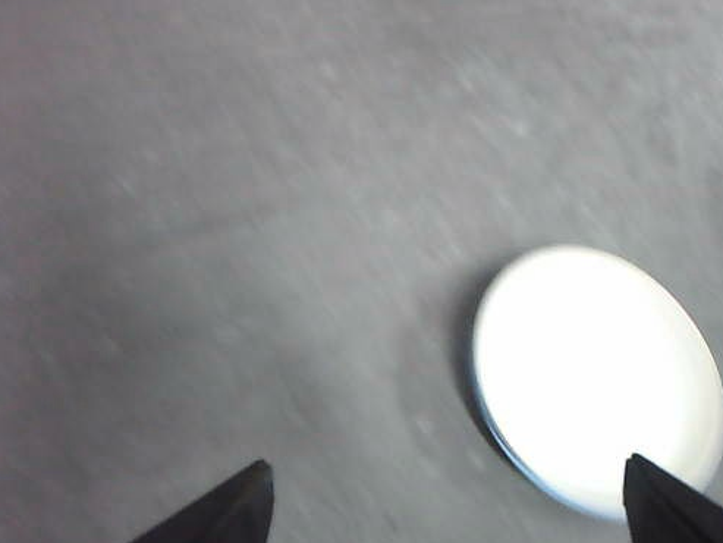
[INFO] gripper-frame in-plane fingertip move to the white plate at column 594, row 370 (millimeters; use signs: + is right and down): (111, 150)
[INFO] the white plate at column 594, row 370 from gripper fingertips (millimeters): 410
